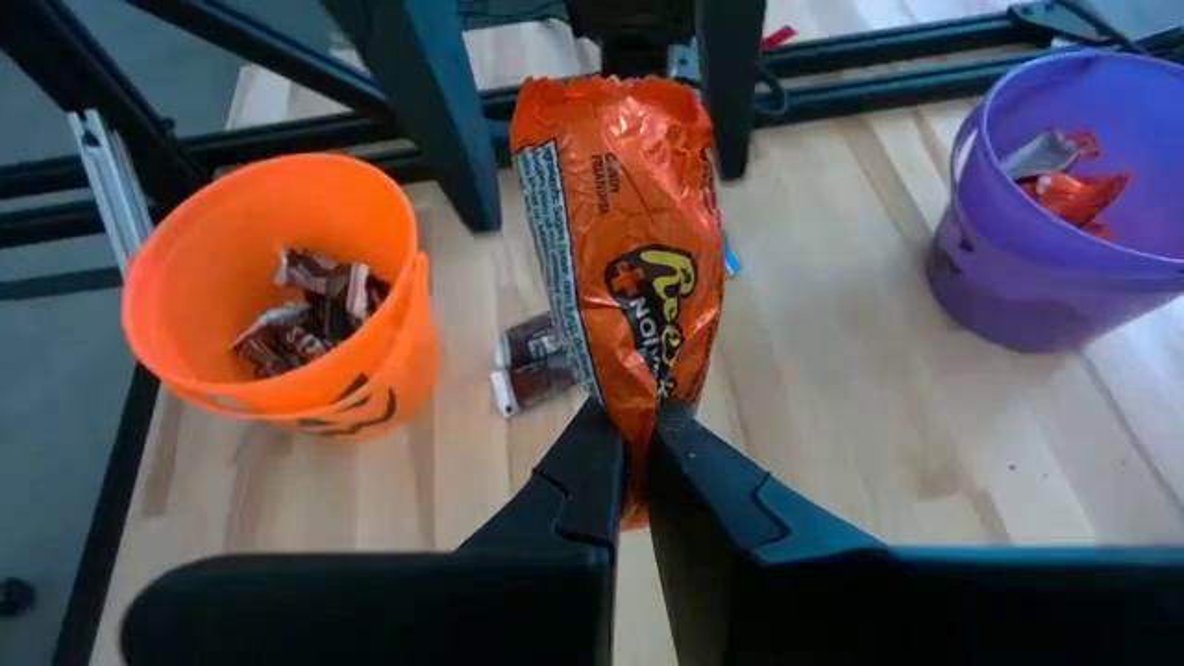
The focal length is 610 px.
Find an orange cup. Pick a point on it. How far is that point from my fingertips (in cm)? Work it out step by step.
Where the fingertips would meet: at (647, 432), depth ≈ 10.9 cm
Orange cup: at (309, 202), depth ≈ 35.1 cm
Ahead = object depth - fingertip depth = 35.1 - 10.9 = 24.2 cm
Right of the fingertips ≈ -17.4 cm
Down from the fingertips ≈ -9.3 cm
Straight-line distance = √(ahead² + right² + down²) = √(24.2² + (-17.4)² + (-9.3)²) = 31.2 cm
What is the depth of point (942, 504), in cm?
32.6
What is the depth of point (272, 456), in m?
0.37
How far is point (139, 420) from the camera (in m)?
0.39
